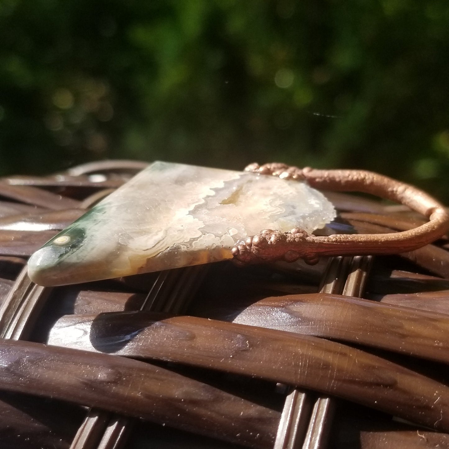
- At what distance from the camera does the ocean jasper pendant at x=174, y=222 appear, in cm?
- 10.2cm
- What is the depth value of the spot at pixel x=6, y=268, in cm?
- 10.7cm
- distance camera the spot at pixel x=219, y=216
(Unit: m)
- 0.104m
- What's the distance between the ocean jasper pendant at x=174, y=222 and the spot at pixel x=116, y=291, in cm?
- 1.3cm
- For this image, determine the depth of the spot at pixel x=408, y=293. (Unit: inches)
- 4.0in
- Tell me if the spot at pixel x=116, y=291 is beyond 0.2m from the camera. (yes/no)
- no
